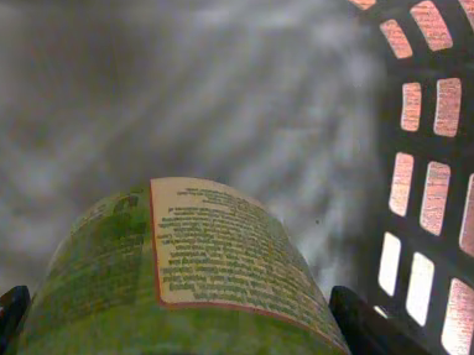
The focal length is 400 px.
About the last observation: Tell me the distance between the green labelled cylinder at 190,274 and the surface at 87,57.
15.4cm
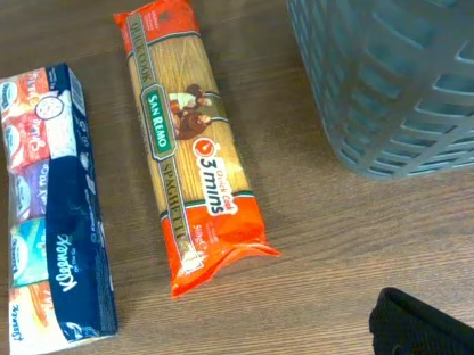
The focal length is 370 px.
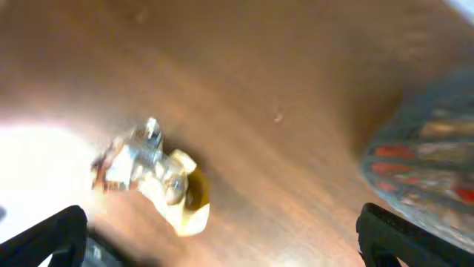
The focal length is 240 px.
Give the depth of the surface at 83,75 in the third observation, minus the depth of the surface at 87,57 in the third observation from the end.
23.1cm
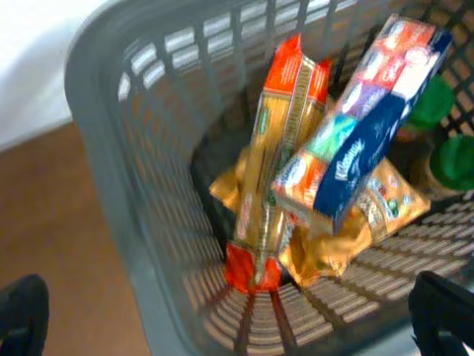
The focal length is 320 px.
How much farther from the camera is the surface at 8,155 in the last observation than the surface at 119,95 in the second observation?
13.1cm
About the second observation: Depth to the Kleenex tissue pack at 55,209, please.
29.3cm
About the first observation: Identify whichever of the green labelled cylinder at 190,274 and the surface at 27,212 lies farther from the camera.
The surface at 27,212
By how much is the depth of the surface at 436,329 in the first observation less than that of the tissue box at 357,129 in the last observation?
17.0cm
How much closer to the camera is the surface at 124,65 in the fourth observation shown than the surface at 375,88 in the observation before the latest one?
16.6cm
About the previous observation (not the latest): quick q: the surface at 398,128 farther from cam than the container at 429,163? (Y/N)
Y
